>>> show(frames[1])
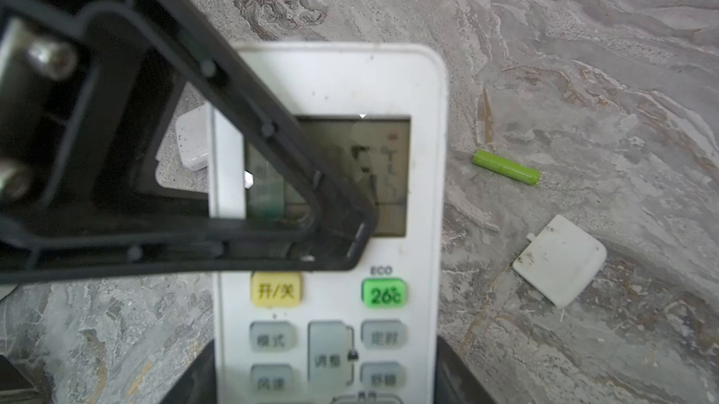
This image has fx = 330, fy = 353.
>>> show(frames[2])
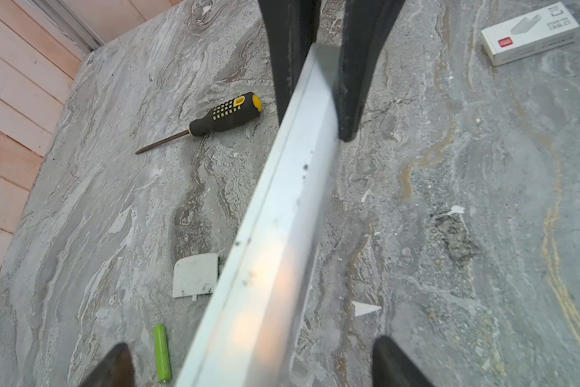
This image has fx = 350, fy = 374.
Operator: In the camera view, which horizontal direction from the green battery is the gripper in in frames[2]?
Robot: right
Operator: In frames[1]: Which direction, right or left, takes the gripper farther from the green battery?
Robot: left
